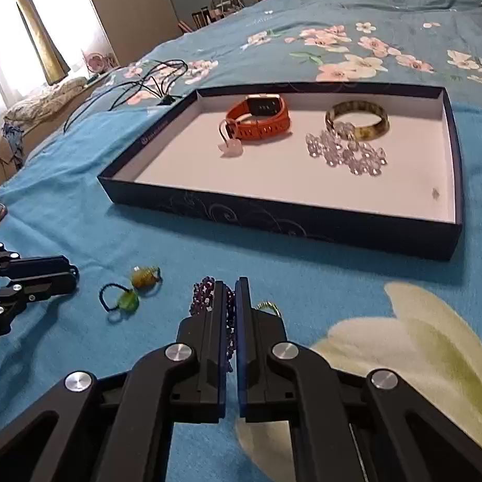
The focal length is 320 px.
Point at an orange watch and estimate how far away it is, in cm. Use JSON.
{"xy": [267, 106], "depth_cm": 33.1}
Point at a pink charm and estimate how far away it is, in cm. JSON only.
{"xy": [232, 148], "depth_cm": 30.2}
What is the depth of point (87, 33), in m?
2.19
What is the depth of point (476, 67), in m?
0.52
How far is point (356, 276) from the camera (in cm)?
17.2
